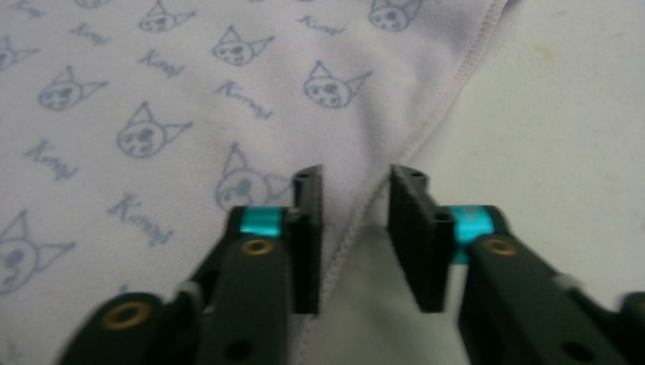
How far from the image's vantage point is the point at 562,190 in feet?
0.373

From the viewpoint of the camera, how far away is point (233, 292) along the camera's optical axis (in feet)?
0.185

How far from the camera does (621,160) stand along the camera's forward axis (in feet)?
0.389

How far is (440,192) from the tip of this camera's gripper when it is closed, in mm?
33

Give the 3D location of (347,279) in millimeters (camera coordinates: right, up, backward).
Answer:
(8, -30, -103)

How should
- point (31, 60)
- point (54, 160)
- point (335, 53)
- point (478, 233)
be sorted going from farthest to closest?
point (31, 60), point (335, 53), point (54, 160), point (478, 233)

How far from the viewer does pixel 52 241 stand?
9.8 centimetres

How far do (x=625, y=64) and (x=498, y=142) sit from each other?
2.97 inches

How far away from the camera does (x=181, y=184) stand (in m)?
0.106

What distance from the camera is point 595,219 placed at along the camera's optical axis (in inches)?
4.25

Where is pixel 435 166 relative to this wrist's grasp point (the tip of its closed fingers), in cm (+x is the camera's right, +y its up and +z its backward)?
(3.2, 1.2, -0.7)

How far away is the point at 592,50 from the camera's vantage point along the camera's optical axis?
5.83 inches

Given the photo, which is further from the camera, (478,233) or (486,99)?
(486,99)

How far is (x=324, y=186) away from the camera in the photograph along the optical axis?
10.2 cm

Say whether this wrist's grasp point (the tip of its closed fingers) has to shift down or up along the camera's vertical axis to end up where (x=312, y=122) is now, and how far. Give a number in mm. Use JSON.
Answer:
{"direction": "up", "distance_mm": 28}

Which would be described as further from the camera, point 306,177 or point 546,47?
point 546,47

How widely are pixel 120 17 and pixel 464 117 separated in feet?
0.598

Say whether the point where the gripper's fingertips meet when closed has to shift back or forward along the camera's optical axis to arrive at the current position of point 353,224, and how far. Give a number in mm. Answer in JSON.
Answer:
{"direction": "back", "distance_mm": 18}

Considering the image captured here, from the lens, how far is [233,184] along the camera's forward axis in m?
0.104

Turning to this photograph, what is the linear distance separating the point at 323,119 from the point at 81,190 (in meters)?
0.084

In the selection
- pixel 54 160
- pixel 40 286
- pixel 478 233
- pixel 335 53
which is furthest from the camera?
pixel 335 53

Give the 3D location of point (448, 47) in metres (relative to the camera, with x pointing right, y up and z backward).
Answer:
(0.053, 0.056, -0.138)

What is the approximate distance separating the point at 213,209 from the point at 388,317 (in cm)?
6.1

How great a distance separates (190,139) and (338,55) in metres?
0.070

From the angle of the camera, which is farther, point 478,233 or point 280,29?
point 280,29

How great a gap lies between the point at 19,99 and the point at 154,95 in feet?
0.206

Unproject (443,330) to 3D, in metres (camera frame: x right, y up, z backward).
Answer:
(0.035, -0.042, -0.094)
